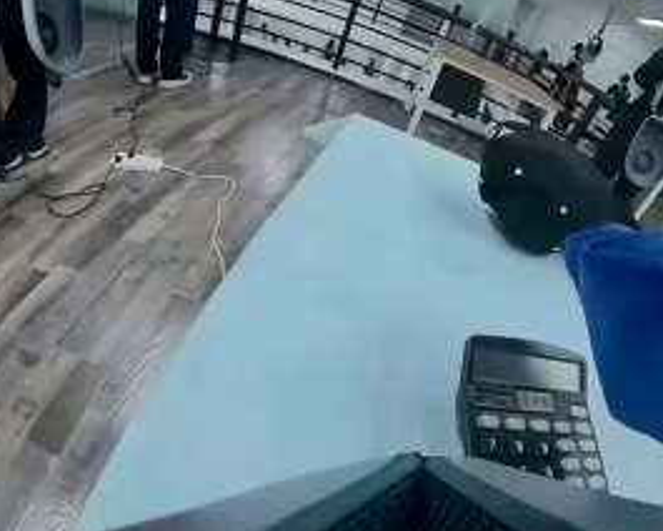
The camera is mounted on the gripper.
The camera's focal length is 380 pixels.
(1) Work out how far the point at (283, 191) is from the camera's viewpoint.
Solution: 1.84 m.
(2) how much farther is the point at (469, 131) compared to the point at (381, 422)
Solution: 3.32 m.
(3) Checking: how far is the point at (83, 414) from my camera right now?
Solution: 0.89 m.
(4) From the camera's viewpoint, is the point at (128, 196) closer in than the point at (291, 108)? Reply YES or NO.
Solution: YES.
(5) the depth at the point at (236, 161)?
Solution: 1.94 m.
